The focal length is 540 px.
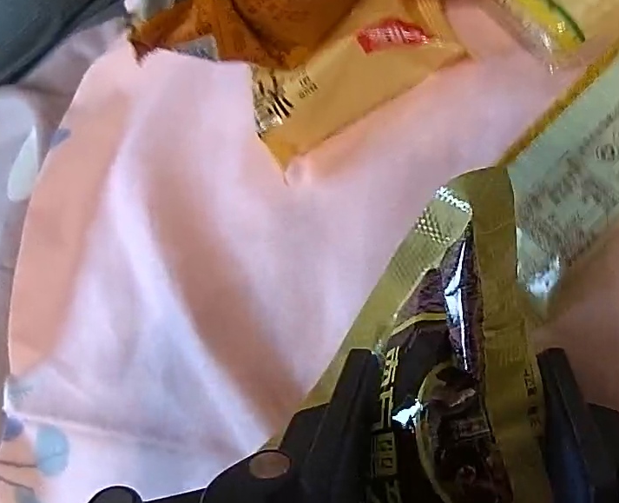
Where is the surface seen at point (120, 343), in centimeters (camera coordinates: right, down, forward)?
(-9.0, 4.2, 23.6)

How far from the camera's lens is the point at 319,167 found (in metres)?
0.189

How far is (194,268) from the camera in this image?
0.214 m

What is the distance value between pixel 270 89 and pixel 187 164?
81 millimetres

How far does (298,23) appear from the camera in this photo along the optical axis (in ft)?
0.508

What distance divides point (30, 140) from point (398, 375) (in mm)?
423

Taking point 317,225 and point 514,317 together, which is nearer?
point 514,317

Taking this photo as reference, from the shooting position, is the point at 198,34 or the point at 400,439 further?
the point at 198,34

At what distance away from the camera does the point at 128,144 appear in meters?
0.295

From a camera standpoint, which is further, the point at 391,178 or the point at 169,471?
the point at 169,471

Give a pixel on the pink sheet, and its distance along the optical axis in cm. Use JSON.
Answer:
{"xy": [181, 241], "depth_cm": 22.5}

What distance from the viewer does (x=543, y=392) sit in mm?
85

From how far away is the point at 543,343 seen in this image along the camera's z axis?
0.118 meters

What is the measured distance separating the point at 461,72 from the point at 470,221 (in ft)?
0.306

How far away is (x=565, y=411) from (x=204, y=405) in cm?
13.9

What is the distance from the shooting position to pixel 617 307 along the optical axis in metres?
0.110

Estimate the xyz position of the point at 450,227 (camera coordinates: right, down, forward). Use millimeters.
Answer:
(26, -4, 95)

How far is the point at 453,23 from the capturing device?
0.566 feet
